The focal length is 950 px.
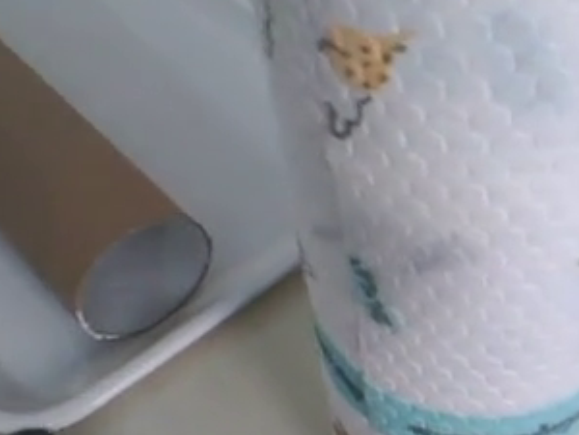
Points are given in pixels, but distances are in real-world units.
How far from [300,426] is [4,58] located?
188mm

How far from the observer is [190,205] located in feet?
1.24

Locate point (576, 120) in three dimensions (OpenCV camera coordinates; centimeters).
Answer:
(4.5, -1.5, 14.8)

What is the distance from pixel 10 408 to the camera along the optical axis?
0.32m

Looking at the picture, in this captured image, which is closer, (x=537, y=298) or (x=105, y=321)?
(x=537, y=298)

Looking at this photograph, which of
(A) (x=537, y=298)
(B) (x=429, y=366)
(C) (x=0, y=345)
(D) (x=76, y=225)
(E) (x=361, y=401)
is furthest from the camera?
(C) (x=0, y=345)

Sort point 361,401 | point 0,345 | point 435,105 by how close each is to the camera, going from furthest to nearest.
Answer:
point 0,345
point 361,401
point 435,105

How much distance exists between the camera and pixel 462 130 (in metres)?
0.15

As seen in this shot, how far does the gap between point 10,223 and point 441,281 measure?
20.2cm

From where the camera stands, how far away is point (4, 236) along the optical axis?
34.7 cm

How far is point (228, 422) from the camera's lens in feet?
1.01

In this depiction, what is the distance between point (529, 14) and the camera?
134mm

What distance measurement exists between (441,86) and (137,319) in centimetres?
21.1

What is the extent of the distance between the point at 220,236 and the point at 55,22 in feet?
0.56

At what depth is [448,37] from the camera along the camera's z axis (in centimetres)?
13.9

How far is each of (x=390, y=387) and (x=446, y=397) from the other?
1.3cm

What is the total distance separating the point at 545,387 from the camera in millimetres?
199

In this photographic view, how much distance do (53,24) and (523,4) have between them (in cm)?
37.4

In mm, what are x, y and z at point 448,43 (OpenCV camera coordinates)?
(23, -26, 139)

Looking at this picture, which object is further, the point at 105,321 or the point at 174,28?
the point at 174,28

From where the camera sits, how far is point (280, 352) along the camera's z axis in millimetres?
322

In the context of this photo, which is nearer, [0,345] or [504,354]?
[504,354]

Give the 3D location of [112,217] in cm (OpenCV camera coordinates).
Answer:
(-5.6, 0.0, 31.3)
